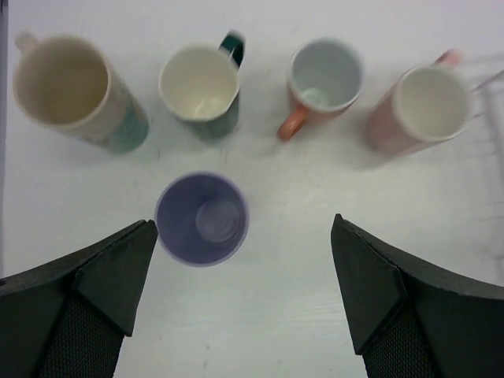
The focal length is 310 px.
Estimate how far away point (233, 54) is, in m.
0.34
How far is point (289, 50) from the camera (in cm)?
43.2
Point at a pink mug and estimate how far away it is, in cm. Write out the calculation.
Location: (424, 110)
Endpoints: (404, 74), (437, 143)
Apparent span = √((437 − 404)² + (143 − 74)²) = 76 px
True span ≈ 7.8 cm
Depth = focal length × true span / apparent span = 310 × 7.8 / 76 = 31.8 cm
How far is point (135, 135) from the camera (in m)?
0.38
